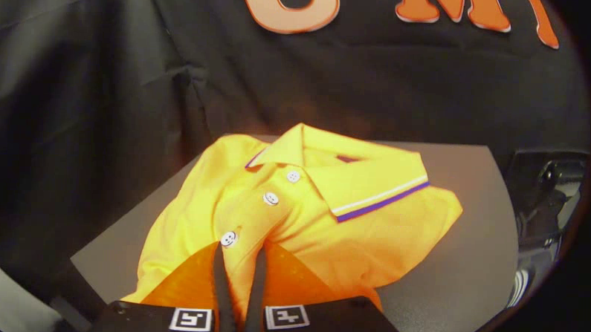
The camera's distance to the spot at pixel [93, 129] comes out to 0.497 m.
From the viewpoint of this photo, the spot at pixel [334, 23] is 0.584 m away.
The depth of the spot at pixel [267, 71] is 0.777 m.
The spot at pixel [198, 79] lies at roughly 0.847 m from the camera.
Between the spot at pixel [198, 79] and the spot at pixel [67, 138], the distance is 0.576 m.
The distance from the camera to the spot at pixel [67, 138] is 0.421 m.
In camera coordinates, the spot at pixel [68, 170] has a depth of 0.437 m.
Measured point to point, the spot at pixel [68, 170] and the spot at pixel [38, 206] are 0.155 m apart.
